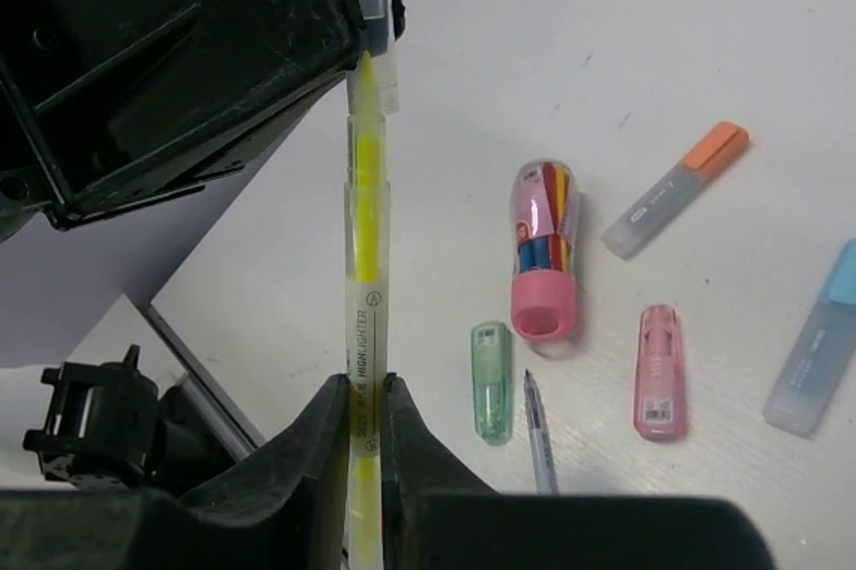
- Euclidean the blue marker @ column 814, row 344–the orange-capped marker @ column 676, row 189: 136 millimetres
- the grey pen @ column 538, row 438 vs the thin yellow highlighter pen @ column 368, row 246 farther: The grey pen
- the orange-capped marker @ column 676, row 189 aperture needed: 25 millimetres
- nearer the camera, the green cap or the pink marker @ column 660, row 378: The pink marker
